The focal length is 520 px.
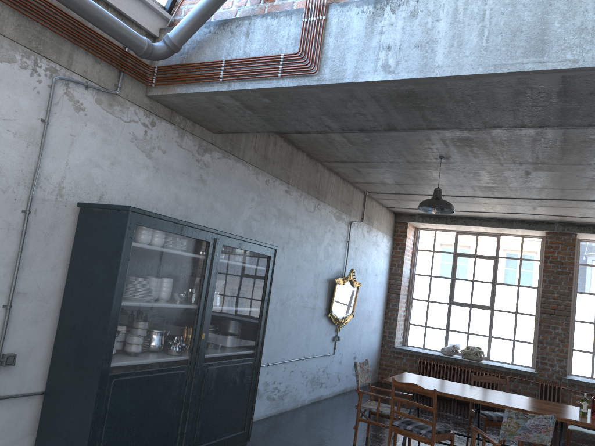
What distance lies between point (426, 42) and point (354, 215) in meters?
6.25

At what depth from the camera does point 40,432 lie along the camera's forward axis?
155 inches

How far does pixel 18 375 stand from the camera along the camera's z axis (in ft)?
12.6

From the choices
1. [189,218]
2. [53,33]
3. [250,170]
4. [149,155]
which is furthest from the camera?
[250,170]

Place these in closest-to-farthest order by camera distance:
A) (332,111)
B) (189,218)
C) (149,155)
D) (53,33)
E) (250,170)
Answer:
(53,33)
(332,111)
(149,155)
(189,218)
(250,170)

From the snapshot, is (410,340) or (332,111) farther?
(410,340)

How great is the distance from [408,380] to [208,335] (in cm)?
286

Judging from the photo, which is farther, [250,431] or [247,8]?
[250,431]

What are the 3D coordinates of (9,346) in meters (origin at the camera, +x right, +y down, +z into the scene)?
(-2.11, 0.91, 3.77)

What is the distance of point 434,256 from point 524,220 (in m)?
2.33

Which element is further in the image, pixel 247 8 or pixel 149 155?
pixel 149 155

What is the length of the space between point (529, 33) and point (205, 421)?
14.0 feet

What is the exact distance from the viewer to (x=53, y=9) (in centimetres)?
386

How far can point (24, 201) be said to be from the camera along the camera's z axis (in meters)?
3.80

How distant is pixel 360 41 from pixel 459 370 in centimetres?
874

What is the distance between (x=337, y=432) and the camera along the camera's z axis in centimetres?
695

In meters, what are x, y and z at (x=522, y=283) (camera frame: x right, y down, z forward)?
(4.99, 1.34, 11.46)

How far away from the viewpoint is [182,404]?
4672 millimetres

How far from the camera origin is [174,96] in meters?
4.72

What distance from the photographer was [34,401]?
13.1ft

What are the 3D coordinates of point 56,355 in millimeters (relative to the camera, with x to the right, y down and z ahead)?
(-1867, 1029, 3994)

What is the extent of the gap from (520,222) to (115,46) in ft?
30.0

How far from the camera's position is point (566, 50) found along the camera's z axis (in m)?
3.22
